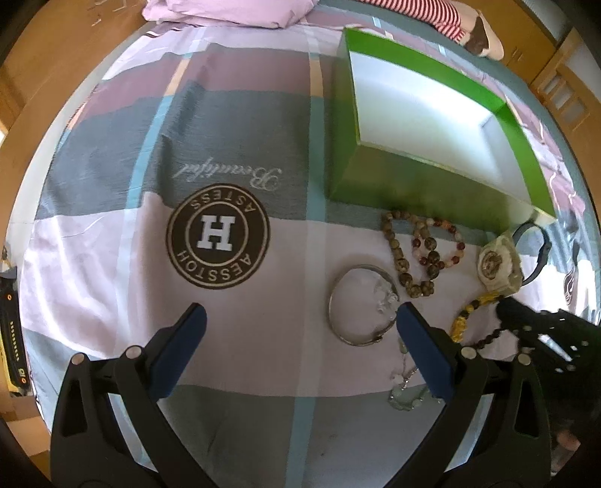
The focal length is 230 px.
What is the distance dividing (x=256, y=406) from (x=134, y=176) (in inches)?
8.55

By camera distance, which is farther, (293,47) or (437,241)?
(293,47)

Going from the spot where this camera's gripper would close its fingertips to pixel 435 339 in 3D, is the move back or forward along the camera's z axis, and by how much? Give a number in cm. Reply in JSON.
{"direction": "back", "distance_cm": 5.7}

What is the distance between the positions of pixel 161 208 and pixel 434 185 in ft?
0.656

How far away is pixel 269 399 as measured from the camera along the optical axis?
13.2 centimetres

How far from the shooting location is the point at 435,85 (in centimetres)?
22.4

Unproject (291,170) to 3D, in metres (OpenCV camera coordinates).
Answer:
(-0.008, -0.056, 0.187)

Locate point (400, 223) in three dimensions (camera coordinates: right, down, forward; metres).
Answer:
(0.086, -0.013, 0.185)

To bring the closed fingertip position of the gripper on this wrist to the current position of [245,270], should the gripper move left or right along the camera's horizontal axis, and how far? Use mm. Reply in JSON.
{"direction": "left", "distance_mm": 38}

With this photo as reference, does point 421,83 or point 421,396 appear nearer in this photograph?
point 421,396

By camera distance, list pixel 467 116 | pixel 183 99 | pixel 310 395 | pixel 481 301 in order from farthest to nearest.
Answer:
1. pixel 467 116
2. pixel 183 99
3. pixel 481 301
4. pixel 310 395

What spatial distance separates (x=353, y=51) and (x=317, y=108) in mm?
100

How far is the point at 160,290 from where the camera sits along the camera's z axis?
0.455 ft

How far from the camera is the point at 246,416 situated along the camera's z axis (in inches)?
4.91

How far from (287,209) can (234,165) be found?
0.200 feet

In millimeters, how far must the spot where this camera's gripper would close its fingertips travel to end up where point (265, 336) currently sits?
42

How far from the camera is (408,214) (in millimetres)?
184

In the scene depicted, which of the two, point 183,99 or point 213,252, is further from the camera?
point 183,99

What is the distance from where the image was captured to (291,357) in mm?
143

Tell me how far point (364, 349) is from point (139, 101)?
14.06 inches

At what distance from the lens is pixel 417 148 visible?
0.214 metres

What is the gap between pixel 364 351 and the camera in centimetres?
15.0

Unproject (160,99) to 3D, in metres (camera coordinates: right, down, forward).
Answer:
(-0.167, -0.166, 0.200)

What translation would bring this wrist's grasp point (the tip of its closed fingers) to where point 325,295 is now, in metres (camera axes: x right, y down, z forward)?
(0.018, 0.005, 0.029)

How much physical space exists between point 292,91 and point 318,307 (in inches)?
8.82

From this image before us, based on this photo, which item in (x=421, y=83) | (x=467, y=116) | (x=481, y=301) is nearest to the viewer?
(x=481, y=301)

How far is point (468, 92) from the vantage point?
0.213 metres
